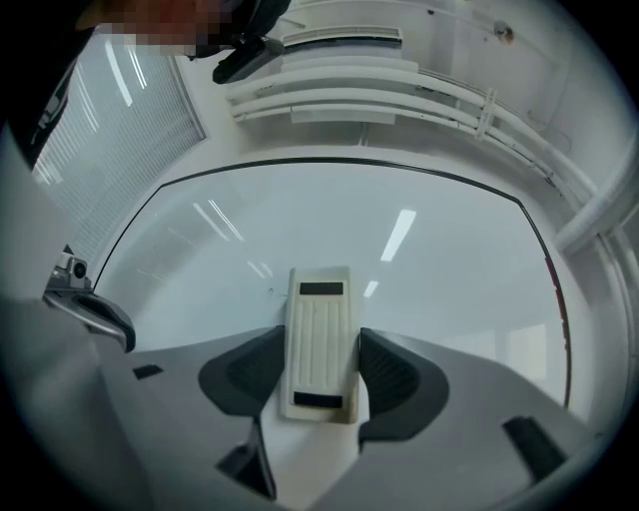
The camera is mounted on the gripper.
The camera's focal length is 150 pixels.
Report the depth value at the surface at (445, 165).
roughly 81.3 cm

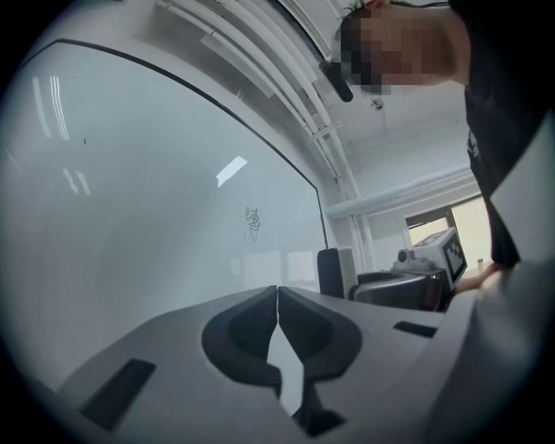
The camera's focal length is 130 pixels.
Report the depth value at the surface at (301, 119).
roughly 120.6 cm

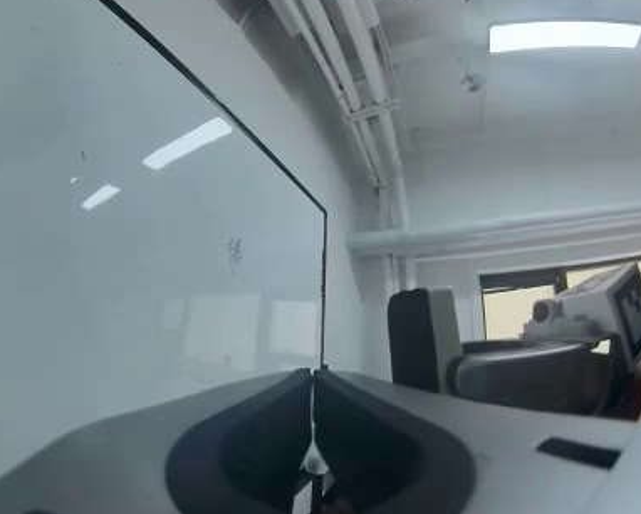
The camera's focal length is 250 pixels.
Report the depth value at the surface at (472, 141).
roughly 247.8 cm

